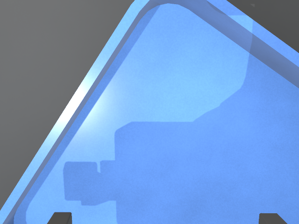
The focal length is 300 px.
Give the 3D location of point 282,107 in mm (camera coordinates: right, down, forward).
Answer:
(69, -2, 159)

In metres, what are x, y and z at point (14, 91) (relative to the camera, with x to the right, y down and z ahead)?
(-0.073, -0.011, 0.157)

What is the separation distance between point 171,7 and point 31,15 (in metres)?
0.071

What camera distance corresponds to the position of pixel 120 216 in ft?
0.561

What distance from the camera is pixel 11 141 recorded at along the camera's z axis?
6.41 inches

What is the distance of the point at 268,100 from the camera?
0.158m

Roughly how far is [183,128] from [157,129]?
14 mm

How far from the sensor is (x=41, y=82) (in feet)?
0.512

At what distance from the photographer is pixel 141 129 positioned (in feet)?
0.524

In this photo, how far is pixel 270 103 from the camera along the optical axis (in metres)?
0.158

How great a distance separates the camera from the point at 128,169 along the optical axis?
0.540 ft

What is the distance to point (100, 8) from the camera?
0.149 metres

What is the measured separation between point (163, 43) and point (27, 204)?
119 mm

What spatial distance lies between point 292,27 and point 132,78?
0.084 metres

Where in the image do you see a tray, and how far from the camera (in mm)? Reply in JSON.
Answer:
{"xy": [185, 127], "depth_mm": 160}
